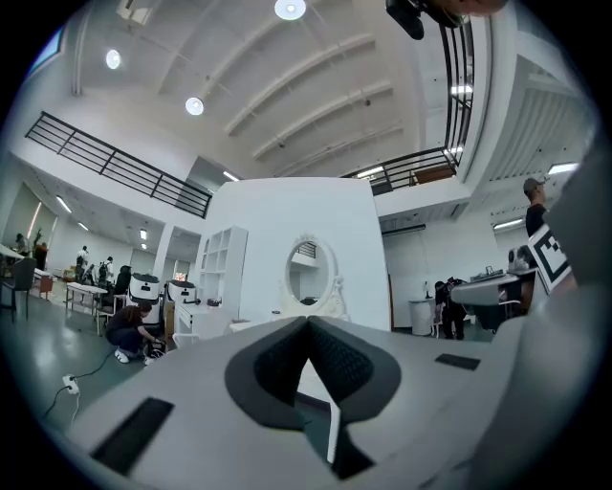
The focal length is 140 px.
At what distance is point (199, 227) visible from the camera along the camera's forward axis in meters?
3.323

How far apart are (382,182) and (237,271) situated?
3158mm

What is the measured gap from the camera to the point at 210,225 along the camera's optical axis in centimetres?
306.0

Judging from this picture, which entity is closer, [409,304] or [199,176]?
[409,304]

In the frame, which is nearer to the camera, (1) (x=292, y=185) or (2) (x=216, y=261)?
(1) (x=292, y=185)

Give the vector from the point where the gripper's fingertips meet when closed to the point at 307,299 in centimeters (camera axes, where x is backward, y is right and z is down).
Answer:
(-109.0, 2.2, 44.3)

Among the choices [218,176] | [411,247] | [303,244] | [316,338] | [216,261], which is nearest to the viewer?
[316,338]

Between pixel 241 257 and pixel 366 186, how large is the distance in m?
1.712

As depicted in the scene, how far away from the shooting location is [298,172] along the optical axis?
582.4 cm

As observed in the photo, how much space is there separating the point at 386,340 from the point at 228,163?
5.885 meters

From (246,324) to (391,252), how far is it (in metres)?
3.371

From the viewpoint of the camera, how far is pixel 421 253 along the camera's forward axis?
2791mm

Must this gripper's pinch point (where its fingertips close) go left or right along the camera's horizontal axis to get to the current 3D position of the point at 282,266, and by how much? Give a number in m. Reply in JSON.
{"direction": "left", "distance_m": 0.224}

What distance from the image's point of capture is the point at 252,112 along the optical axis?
3.503 m

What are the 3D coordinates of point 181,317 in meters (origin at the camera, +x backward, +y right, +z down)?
(-1.324, -1.496, 0.921)

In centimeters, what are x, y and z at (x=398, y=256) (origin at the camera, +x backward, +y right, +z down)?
(-305.7, 223.3, 35.8)

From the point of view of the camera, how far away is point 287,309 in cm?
123.4

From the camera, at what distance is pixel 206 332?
123.6 centimetres

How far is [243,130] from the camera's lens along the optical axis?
13.653 ft

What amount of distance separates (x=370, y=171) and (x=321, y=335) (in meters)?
3.685

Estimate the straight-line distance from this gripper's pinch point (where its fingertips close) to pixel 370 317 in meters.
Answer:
1.017

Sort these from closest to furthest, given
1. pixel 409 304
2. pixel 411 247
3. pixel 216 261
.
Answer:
pixel 216 261, pixel 409 304, pixel 411 247

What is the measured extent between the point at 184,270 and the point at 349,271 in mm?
4950

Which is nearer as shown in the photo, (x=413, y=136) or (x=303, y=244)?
(x=303, y=244)

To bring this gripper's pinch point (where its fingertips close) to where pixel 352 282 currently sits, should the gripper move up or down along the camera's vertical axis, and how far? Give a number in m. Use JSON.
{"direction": "down", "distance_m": 0.254}

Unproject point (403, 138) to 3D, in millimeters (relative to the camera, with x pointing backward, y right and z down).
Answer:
(-3870, 3518, -3686)

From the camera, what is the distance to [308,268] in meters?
1.286
